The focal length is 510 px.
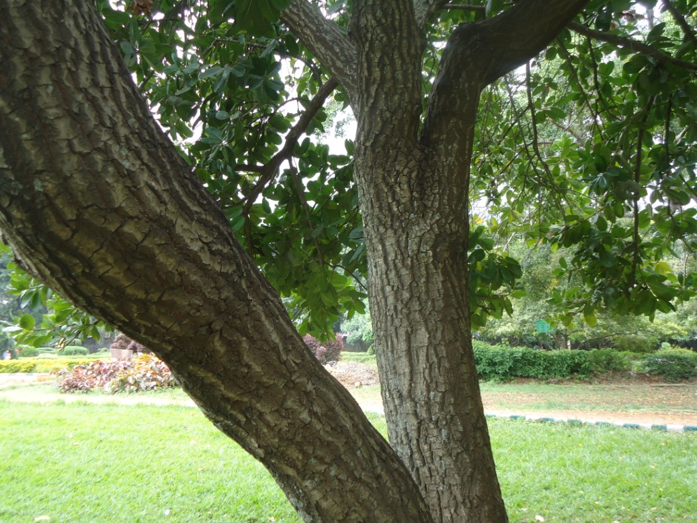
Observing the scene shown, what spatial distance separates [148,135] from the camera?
0.97 meters

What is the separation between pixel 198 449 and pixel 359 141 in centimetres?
655

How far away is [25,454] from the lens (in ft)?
22.2

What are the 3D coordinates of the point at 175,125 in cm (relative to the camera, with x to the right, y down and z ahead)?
(-89, -70, 261)

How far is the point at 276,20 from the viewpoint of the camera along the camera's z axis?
1434mm

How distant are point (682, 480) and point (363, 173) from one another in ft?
18.4

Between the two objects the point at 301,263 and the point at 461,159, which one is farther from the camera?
the point at 301,263

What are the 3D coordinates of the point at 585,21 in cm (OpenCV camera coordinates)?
(137, -138, 291)

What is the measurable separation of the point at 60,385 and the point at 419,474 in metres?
13.1

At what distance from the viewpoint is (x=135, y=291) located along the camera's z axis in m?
0.95

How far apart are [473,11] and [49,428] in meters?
8.63

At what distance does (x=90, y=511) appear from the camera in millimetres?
5000

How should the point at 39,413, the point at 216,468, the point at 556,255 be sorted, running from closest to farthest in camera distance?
the point at 216,468, the point at 39,413, the point at 556,255

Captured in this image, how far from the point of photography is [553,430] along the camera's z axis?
809 cm

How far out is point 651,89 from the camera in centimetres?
244

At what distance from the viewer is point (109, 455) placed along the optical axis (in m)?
6.80

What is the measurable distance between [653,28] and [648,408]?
397 inches

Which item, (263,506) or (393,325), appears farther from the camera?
(263,506)

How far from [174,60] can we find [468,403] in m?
1.87

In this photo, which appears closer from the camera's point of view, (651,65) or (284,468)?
(284,468)

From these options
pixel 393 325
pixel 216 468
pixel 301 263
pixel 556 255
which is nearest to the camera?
pixel 393 325

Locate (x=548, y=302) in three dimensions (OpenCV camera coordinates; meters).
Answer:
(1.35, 0.28, 3.42)

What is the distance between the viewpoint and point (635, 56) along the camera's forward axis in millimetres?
2404
